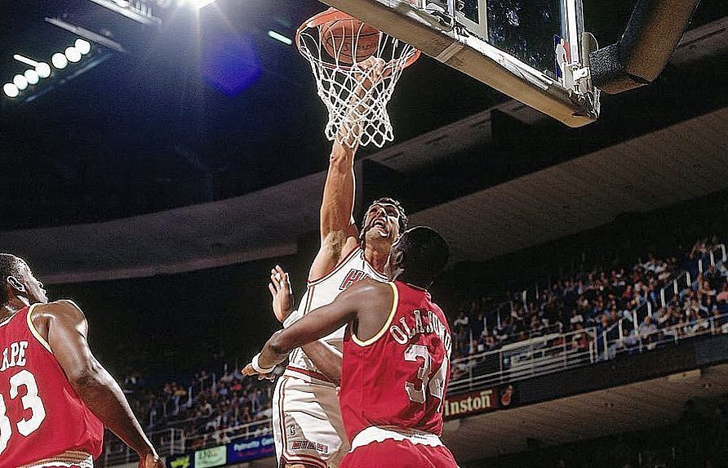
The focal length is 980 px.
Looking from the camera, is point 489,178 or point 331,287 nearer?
point 331,287

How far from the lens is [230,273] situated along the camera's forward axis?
20.8m

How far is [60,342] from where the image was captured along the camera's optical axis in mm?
3613

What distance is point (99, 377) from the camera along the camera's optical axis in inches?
141

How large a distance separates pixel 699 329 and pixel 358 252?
8629mm

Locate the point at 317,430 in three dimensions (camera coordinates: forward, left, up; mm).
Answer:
(4660, 224, -935)

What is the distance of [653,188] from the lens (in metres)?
15.8

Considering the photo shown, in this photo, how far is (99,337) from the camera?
20.9 metres

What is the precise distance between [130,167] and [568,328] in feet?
29.7

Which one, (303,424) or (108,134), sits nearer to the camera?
(303,424)

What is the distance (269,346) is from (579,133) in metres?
11.8

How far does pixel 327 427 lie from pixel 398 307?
4.50 ft

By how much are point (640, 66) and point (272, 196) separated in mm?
15347

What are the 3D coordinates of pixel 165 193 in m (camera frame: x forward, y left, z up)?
(19.06, 3.88, 0.78)

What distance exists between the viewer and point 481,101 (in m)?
14.9

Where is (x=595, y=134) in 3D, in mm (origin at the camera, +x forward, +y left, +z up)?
(14367, -3405, 1465)

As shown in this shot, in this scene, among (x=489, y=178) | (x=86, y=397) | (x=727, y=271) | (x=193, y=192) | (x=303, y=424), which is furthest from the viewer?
(x=193, y=192)

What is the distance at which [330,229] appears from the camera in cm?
512

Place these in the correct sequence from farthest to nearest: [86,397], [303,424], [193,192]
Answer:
1. [193,192]
2. [303,424]
3. [86,397]

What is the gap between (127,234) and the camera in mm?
19922

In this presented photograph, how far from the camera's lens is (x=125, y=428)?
3.55 meters

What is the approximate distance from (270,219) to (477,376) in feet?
19.8

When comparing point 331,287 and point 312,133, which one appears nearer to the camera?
point 331,287
